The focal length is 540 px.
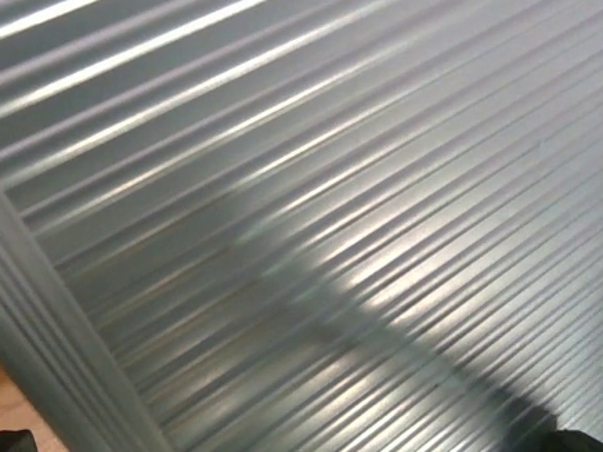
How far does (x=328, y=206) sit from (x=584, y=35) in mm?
46

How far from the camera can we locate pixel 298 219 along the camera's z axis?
65 millimetres

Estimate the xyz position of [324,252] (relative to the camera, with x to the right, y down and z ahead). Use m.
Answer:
(0.003, 0.003, 0.067)

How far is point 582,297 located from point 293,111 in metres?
0.057

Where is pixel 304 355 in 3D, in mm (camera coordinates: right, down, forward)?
(0, 17, 68)

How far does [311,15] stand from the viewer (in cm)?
6.3

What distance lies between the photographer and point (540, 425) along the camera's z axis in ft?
0.289

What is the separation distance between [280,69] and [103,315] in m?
0.033

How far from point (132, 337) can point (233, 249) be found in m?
0.015

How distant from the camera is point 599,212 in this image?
8.6 centimetres

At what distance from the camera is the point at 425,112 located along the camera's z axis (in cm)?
7.1

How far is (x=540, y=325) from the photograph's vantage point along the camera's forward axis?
8.4 cm

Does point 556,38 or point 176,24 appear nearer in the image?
point 176,24

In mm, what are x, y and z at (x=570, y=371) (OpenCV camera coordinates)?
(45, 24, 89)

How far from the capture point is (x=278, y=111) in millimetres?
62

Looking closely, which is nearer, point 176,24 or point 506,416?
point 176,24

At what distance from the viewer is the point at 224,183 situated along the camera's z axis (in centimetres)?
6.1

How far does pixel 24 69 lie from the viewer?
50mm

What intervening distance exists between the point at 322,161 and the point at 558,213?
0.131ft

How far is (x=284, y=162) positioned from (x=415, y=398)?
39 millimetres
